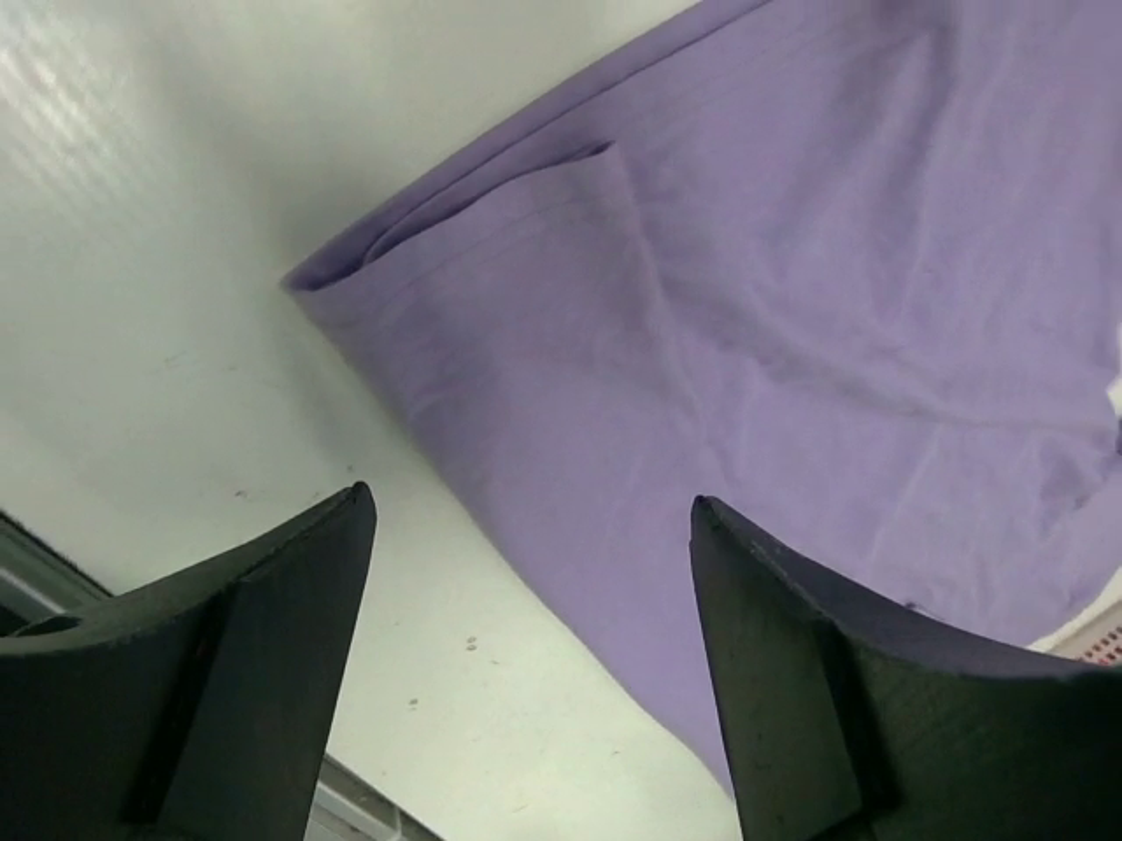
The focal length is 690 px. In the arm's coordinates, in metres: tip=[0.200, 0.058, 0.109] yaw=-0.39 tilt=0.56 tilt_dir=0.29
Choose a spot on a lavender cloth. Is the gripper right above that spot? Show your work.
Lavender cloth: pixel (784, 267)
Going straight down, the gripper lands at: (412, 340)
Gap right in the image: about 0.150 m
Gap up in the image: about 0.006 m
Image right, in the arm's axes = (cos(yaw), sin(yaw)) = (cos(-0.39), sin(-0.39)) = (0.925, -0.380)
Image up, in the arm's axes = (-sin(yaw), cos(yaw)) = (0.380, 0.925)
Move = gap right * image right + gap up * image up = 0.150 * (0.925, -0.380) + 0.006 * (0.380, 0.925) = (0.141, -0.051) m
Goal = tip + move = (0.200, 0.058) + (0.141, -0.051) = (0.341, 0.007) m
Distance to move = sqrt(0.141^2 + (-0.051)^2) = 0.150 m
Lined up (within 0.02 m)? 0.150 >= 0.02, so no
